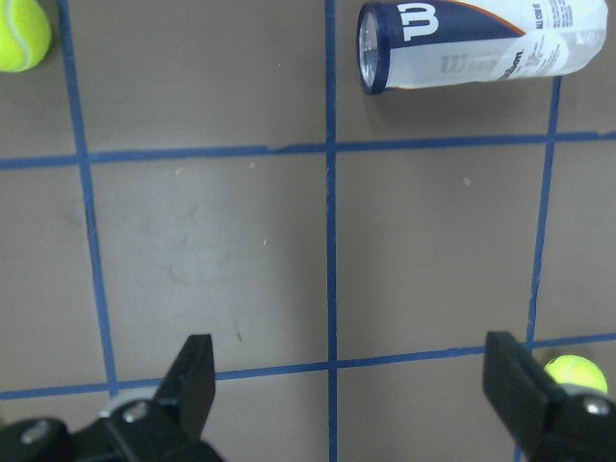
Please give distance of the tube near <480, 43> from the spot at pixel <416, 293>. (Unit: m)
0.260 metres
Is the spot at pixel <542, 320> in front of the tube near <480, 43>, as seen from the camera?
Nope
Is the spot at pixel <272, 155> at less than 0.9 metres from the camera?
Yep
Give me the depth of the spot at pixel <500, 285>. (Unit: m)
0.512 metres
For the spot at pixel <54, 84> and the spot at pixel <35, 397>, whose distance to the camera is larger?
The spot at pixel <35, 397>
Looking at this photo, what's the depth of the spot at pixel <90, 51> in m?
0.402 metres
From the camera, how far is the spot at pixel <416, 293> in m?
0.501 metres
